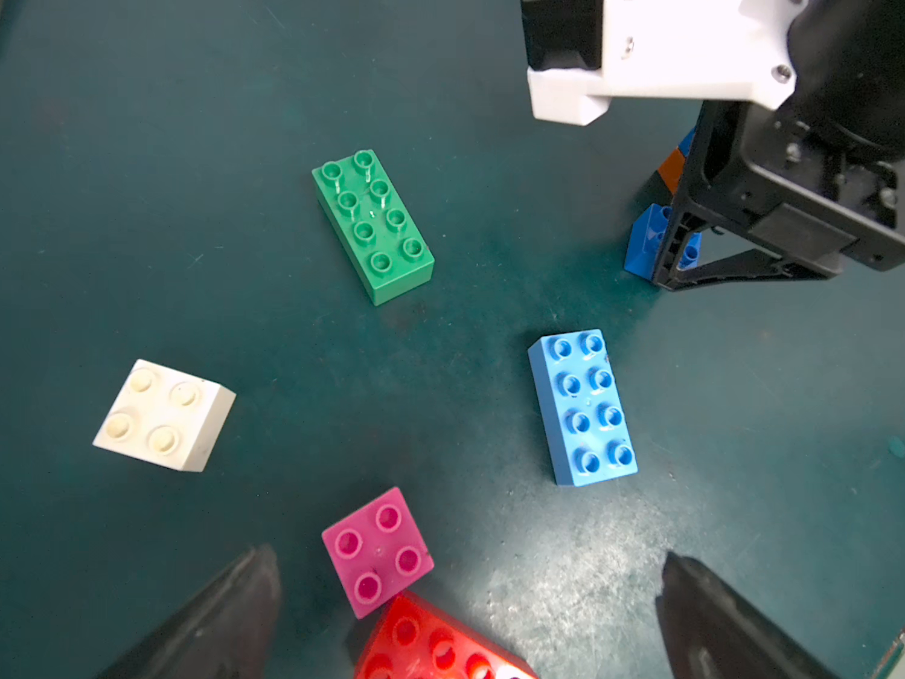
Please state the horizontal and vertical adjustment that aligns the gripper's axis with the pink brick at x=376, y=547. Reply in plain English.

To line the gripper up with the pink brick at x=376, y=547 in its own frame, it should move 3.5cm to the left and 3.8cm down.

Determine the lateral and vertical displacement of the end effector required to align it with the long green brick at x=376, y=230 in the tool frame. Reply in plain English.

Move 4.3cm to the left and 5.1cm up to align with the long green brick at x=376, y=230.

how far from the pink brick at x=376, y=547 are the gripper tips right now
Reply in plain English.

About 6.6cm from the pink brick at x=376, y=547.

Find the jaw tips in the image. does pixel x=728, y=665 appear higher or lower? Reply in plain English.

Pixel x=728, y=665 is lower in the image.

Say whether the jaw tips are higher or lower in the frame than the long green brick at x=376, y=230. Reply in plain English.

The jaw tips are lower in the frame.

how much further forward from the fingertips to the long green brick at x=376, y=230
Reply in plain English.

I'd say 12.7cm.

